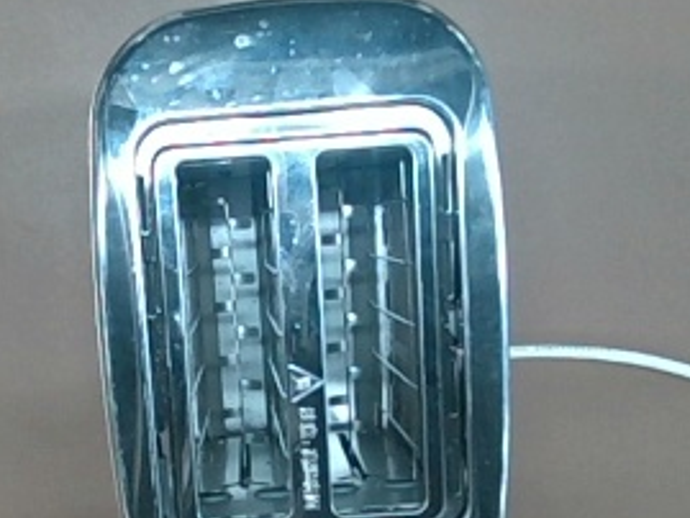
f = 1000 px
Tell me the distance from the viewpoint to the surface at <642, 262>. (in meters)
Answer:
0.578 meters
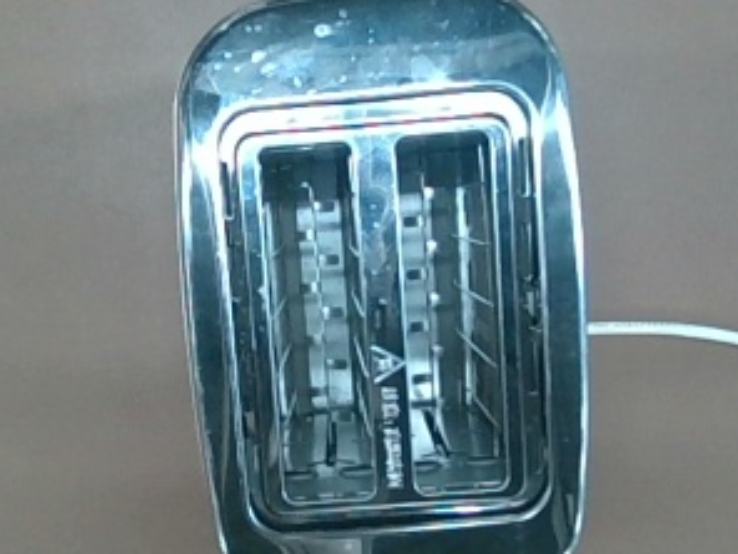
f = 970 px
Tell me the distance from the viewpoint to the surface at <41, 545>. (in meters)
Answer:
0.557 meters
